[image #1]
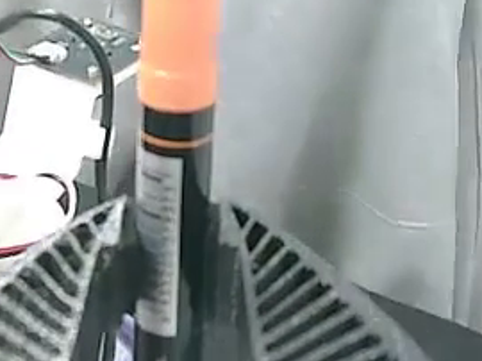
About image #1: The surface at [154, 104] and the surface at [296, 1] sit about 60.7 cm from each other.
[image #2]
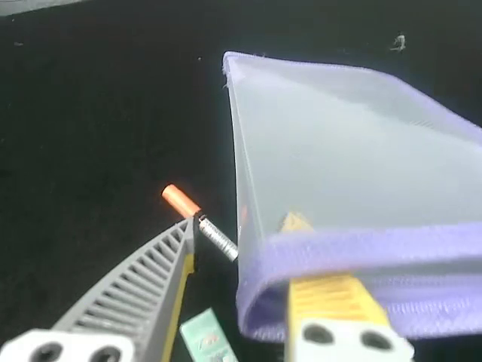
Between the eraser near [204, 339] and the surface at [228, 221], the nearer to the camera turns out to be the eraser near [204, 339].
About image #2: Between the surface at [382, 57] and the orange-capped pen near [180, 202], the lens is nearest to the orange-capped pen near [180, 202].
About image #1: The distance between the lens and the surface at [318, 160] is 78.5 cm.
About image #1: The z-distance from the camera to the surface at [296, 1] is 70.5 cm.
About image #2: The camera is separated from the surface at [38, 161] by 23.2 cm.
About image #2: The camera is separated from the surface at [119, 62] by 29.6 cm.
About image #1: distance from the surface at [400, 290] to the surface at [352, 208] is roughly 10.6 cm
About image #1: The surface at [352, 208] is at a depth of 80.7 cm.
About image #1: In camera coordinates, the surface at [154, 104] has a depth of 12.0 cm.
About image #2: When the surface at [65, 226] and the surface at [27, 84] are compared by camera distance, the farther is the surface at [27, 84].
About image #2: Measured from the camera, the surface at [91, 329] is 7.7 cm away.
